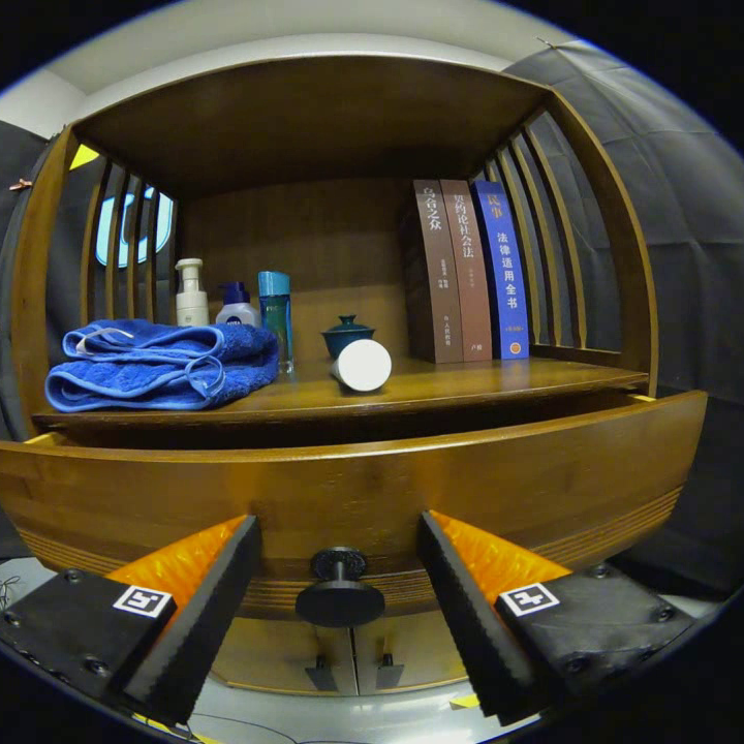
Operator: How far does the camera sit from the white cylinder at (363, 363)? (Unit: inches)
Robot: The depth is 9.0 inches.
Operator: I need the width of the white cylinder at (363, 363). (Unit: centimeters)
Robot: Around 3.9 centimeters across.
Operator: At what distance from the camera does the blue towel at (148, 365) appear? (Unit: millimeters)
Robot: That's 216 millimeters.
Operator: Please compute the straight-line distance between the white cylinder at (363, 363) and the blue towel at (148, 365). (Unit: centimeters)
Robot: My estimate is 15.4 centimeters.
